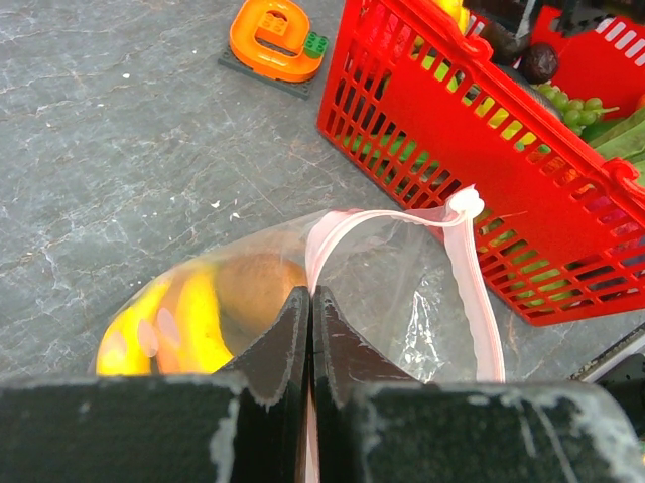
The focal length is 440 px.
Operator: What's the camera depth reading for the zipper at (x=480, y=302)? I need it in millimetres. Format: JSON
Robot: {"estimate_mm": 215}
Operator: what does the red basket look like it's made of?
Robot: plastic
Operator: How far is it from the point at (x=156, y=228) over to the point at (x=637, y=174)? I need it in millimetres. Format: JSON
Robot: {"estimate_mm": 428}
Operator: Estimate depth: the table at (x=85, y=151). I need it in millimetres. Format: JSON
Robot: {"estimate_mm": 463}
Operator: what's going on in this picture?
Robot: a dark gripper is at the edge of an open clear bag with yellow and brownish items inside, next to a red basket of produce and an orange toy-like object on a grey surface.
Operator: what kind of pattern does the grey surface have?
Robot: marble-like veins
